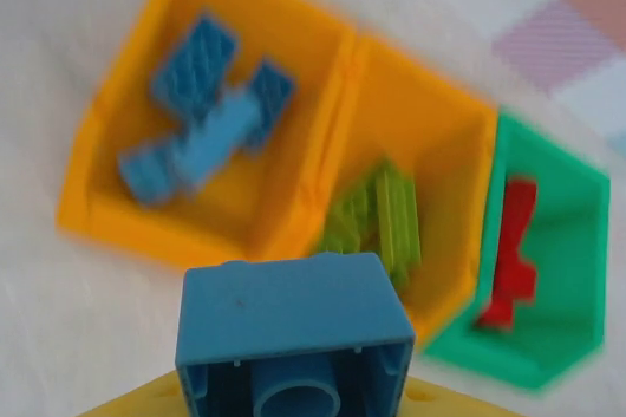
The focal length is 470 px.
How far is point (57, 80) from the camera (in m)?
0.29
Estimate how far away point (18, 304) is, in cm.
26.0
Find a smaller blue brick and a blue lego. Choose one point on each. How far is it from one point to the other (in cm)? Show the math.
Smaller blue brick: pixel (143, 168), depth ~ 28.0 cm
Blue lego: pixel (295, 346), depth ~ 6.1 cm
Offset across the image ~ 10.3 cm
Depth offset = 28.0 - 6.1 = 21.9 cm
Total distance = sqrt(offset across the image**2 + depth offset**2) = sqrt(10.3**2 + 21.9**2) = 24.2 cm
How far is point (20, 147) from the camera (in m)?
0.28
